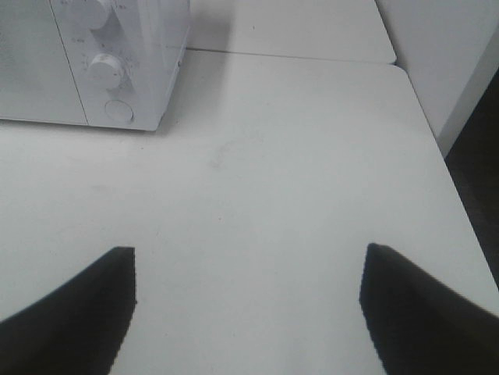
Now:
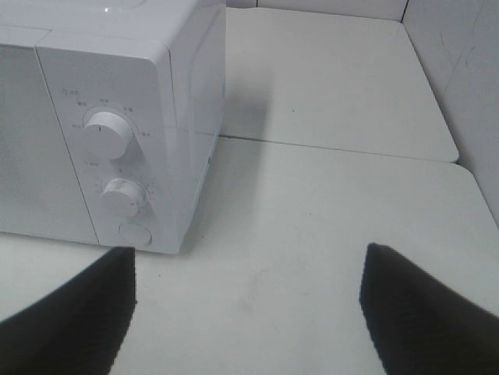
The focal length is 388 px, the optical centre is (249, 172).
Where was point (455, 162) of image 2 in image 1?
[393, 63]
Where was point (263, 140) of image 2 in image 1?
[227, 51]
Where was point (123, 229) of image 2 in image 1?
[108, 107]
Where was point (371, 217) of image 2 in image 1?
[319, 105]
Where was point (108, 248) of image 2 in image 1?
[97, 128]
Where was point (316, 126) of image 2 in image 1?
[275, 39]
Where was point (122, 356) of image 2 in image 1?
[117, 199]
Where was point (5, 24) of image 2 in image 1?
out of view
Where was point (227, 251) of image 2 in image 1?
[198, 131]
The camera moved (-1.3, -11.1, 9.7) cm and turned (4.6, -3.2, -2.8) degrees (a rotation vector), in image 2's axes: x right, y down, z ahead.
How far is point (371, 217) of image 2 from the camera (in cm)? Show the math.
Match in image 1: (319, 105)
Lens distortion: small
With the camera's turn undone = (319, 105) rotated by (-4.6, 3.2, 2.8) degrees = (343, 140)
Parallax in y = 140 - 217 = -77 px
Pixels from centre = 140 - 172 = -32 px
Depth = (focal length * move down - pixels from centre * move ahead) / parallax = (388 * (-11.1) - (-32) * 9.7) / (-77) = (-4306.8 - (-310.4)) / (-77) = -3996.4 / (-77) = 51.9 cm
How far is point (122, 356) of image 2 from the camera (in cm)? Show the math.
Match in image 1: (117, 199)
Lens distortion: small
With the camera's turn undone = (117, 199) rotated by (-4.6, 3.2, 2.8) degrees = (138, 224)
Parallax in y = 224 - 356 = -132 px
Pixels from centre = 224 - 172 = 52 px
Depth = (focal length * move down - pixels from centre * move ahead) / parallax = (388 * (-11.1) - 52 * 9.7) / (-132) = (-4306.8 - 504.4) / (-132) = -4811.2 / (-132) = 36.4 cm
